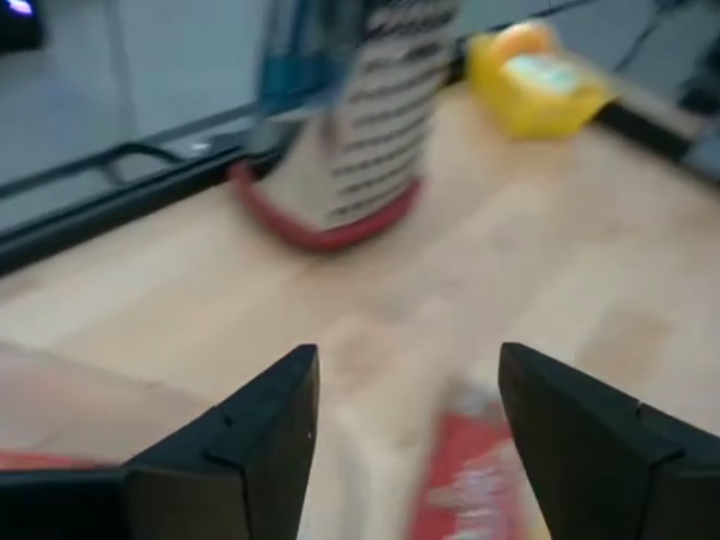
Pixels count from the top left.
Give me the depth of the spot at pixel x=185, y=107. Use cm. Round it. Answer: It's 189 cm away.
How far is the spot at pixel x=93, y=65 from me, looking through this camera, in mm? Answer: About 1965 mm from the camera.
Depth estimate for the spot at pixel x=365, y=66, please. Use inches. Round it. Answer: It's roughly 11 in from the lens.
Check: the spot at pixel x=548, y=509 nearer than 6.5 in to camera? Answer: Yes
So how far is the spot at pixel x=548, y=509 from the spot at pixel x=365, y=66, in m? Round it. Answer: Somewhere around 0.25 m.
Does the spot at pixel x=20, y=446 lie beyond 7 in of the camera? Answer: Yes
